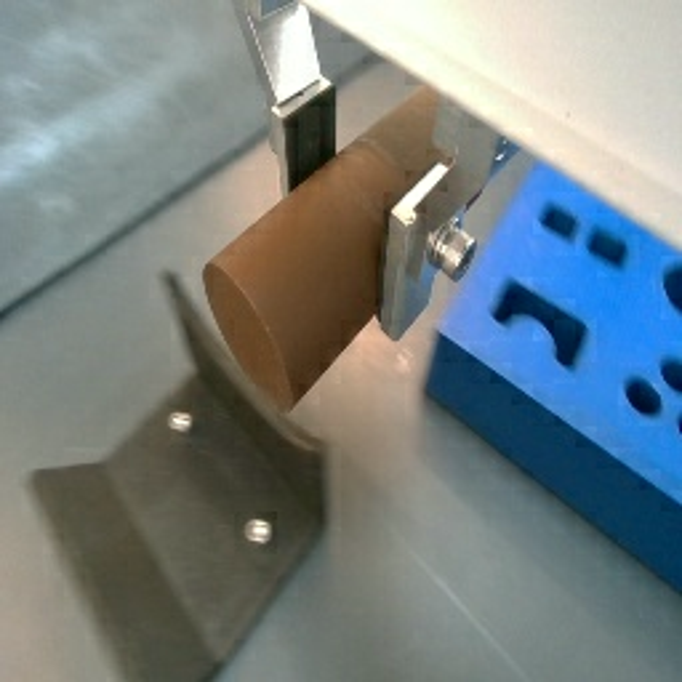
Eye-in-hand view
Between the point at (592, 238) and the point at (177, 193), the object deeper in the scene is the point at (177, 193).
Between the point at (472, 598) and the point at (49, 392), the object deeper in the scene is the point at (49, 392).
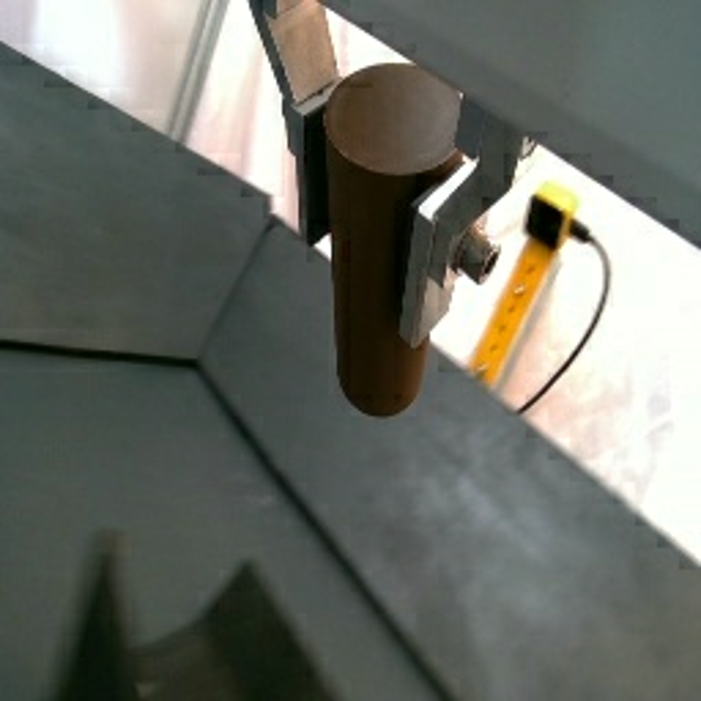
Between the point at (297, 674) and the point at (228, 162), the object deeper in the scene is the point at (228, 162).
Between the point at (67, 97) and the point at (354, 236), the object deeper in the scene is the point at (67, 97).
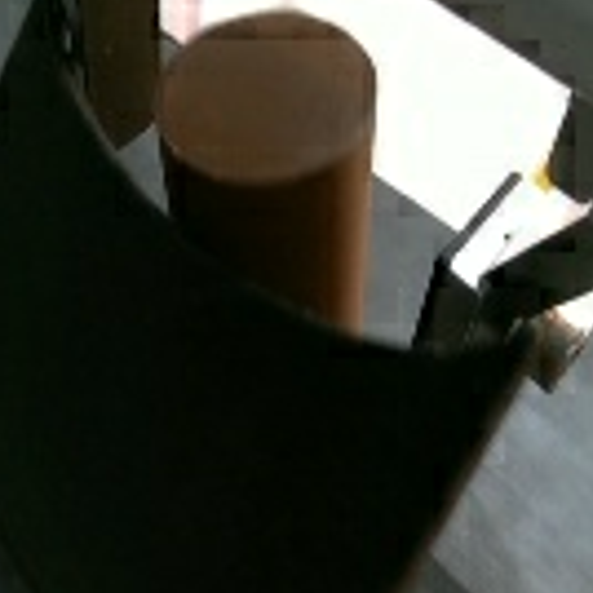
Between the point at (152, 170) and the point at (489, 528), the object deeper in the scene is the point at (152, 170).
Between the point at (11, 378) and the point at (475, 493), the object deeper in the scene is the point at (475, 493).
